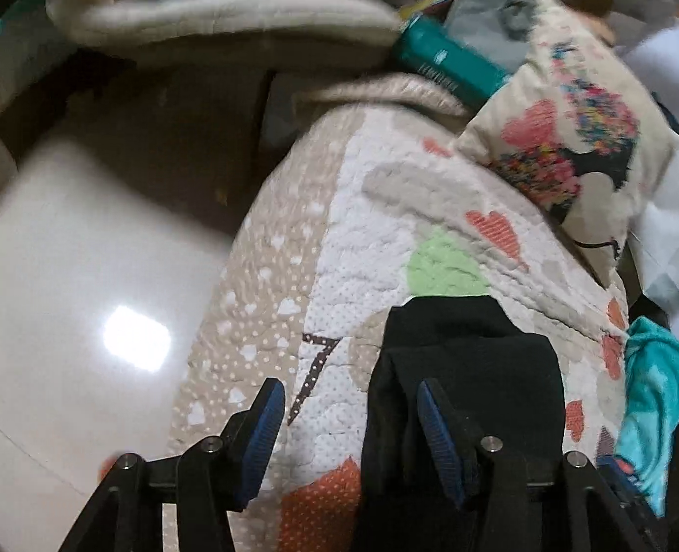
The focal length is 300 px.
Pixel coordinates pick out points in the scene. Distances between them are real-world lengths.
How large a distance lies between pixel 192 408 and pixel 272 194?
0.666ft

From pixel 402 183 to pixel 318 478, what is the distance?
25.7 centimetres

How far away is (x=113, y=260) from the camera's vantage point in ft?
1.533

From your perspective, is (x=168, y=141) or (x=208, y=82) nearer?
(x=168, y=141)

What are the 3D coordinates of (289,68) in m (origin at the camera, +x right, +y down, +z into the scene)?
(-0.066, -0.268, 0.319)

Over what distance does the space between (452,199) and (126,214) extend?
606 millimetres

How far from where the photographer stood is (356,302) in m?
0.211

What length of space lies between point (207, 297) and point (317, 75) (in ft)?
1.342

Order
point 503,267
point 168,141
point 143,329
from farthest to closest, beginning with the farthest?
point 168,141, point 143,329, point 503,267

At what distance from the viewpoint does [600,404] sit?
0.927ft

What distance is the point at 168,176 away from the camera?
587 mm

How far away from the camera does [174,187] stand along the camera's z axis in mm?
581

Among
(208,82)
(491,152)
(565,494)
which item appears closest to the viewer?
(565,494)

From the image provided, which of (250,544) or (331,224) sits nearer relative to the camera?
(250,544)

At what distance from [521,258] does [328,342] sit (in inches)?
10.13

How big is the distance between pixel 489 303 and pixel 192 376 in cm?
23.5

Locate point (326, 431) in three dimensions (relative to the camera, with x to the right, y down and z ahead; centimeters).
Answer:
(-0.9, 9.3, 16.6)

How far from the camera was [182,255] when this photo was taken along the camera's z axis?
0.529 meters

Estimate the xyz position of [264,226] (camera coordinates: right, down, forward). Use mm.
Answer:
(-65, -43, 258)

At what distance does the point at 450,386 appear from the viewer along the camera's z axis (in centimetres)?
14.8

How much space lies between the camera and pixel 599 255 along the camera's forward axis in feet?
1.146

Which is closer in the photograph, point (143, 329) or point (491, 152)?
point (491, 152)

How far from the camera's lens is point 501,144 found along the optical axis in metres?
0.329
